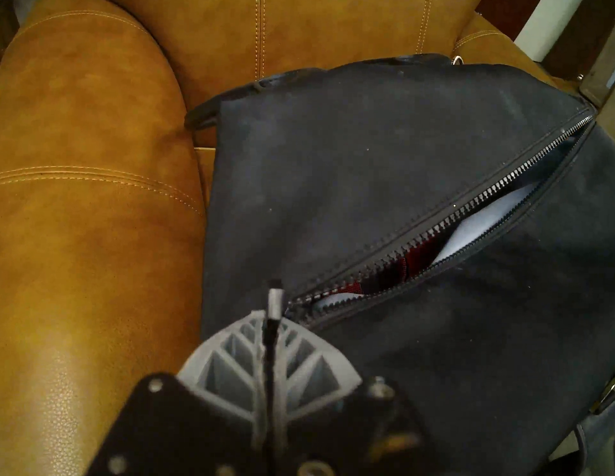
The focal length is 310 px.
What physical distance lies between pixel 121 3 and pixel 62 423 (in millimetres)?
506

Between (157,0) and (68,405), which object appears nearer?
(68,405)

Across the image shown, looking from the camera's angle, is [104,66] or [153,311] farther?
[104,66]

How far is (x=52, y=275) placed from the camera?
171 millimetres

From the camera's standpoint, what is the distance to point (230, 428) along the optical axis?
63mm

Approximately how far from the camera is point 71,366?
0.15 meters

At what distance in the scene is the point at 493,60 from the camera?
557mm

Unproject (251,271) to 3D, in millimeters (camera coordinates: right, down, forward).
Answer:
(-22, 14, 126)

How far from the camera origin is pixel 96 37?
0.30 meters

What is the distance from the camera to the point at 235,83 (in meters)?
0.44

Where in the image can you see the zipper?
[451, 213]

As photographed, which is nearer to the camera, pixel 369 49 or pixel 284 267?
pixel 284 267

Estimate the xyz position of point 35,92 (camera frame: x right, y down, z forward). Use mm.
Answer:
(-257, -142, 237)

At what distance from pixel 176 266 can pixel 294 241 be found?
14.4cm

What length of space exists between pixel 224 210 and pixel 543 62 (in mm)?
3498

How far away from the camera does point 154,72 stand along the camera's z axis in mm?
344

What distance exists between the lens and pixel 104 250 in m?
0.20

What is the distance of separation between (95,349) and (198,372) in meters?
0.13
